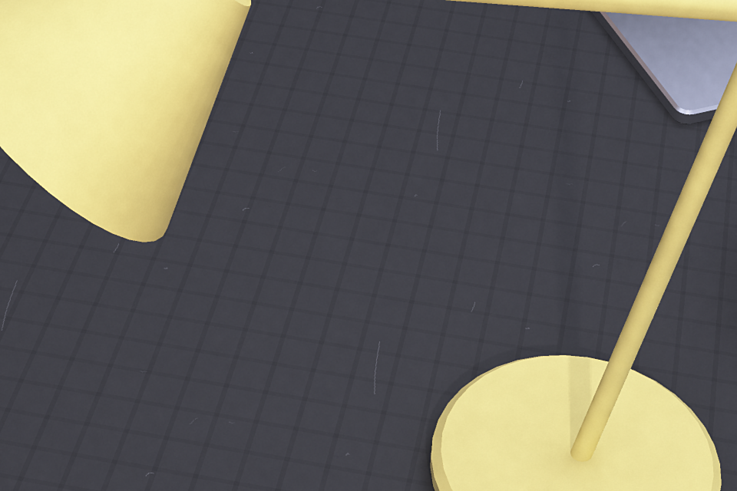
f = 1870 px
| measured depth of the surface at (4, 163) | 119.8 centimeters |
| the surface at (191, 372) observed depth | 107.3 centimeters |
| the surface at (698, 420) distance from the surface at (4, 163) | 47.1 centimeters |
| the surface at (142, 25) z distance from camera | 69.0 centimeters |
